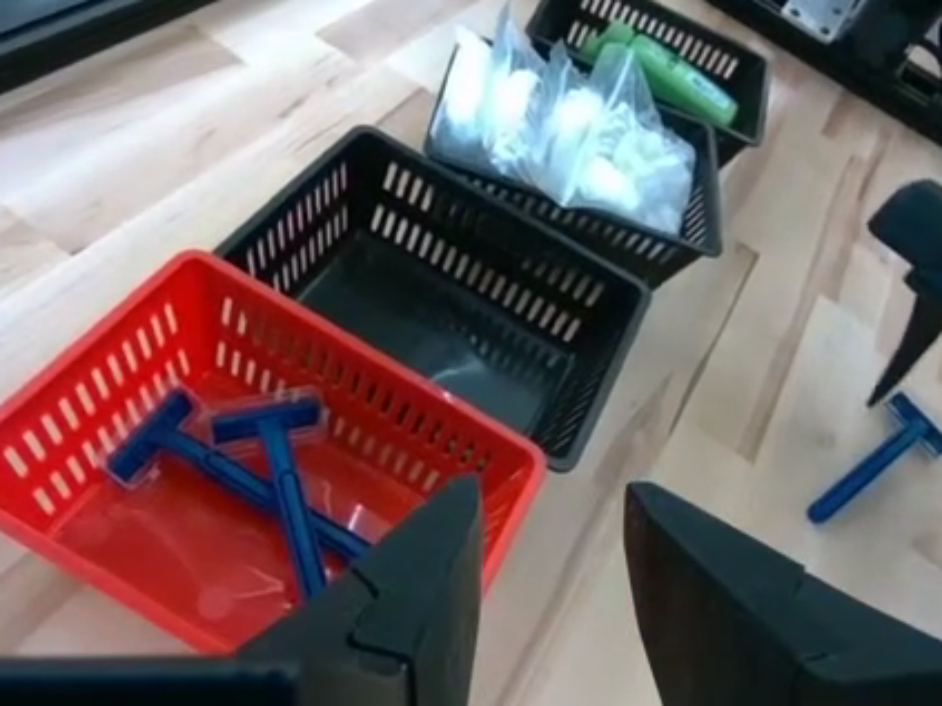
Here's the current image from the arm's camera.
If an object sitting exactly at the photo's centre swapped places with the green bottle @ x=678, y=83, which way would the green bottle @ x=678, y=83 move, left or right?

left

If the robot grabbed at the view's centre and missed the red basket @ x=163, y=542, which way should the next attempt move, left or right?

left

